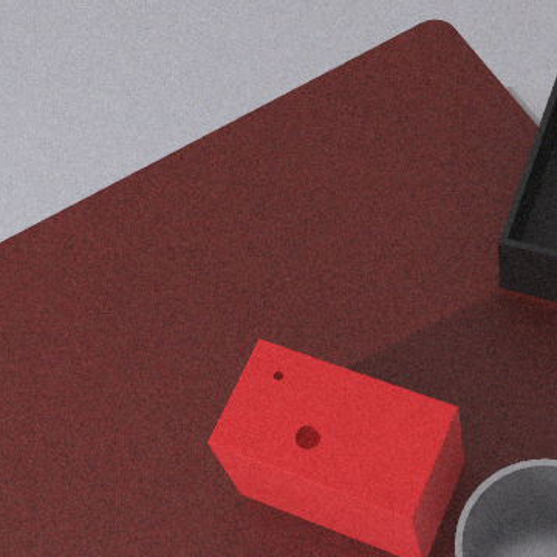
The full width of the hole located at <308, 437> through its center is 13 millimeters.
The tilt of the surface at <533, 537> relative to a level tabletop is 0°.
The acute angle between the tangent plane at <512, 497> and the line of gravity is 3°.
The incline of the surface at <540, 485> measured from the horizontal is 88°.
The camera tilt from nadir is 31°.
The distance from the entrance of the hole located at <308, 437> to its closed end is 8 millimeters.
